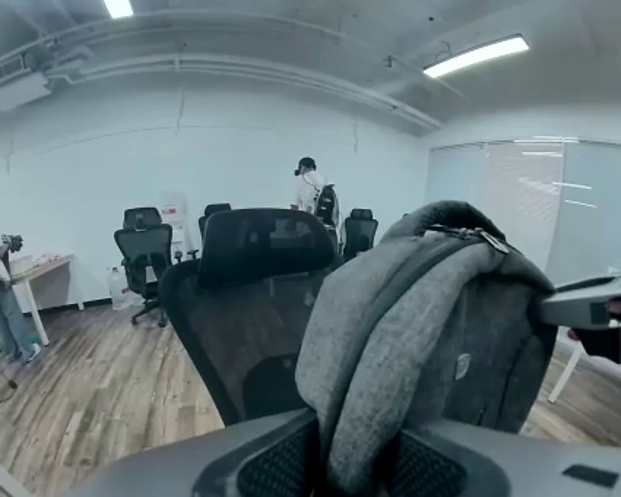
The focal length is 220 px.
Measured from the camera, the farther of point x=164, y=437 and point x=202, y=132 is point x=202, y=132.
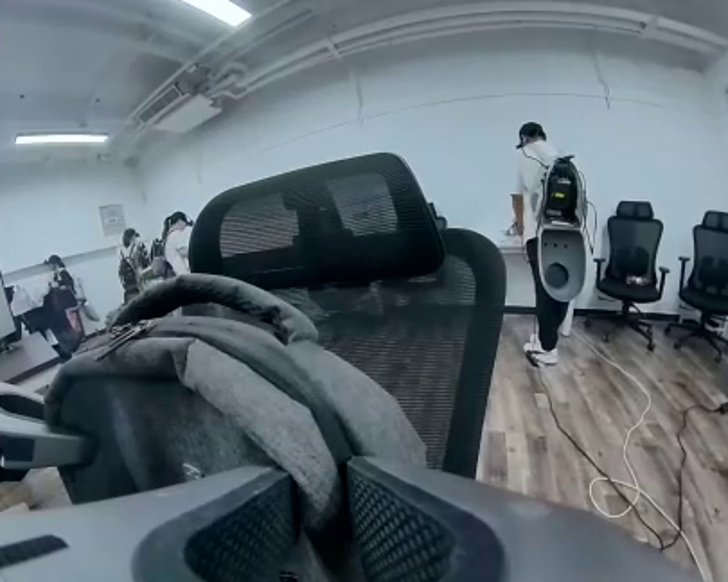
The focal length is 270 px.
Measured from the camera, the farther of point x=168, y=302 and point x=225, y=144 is point x=225, y=144.
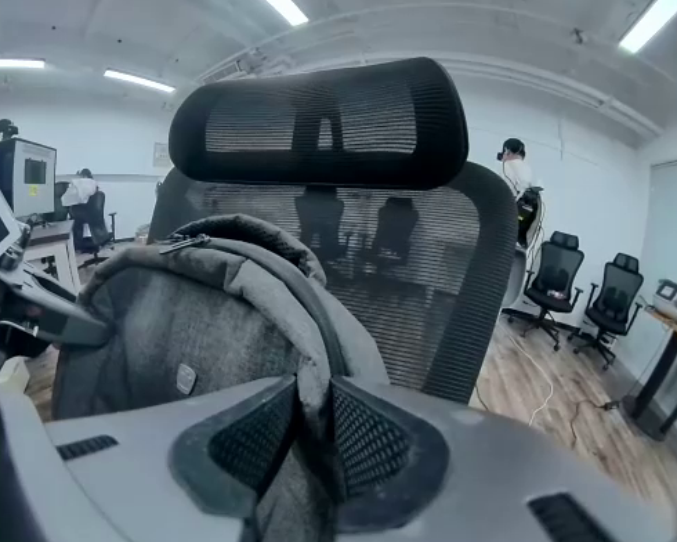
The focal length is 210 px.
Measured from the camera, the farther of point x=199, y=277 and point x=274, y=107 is point x=274, y=107.
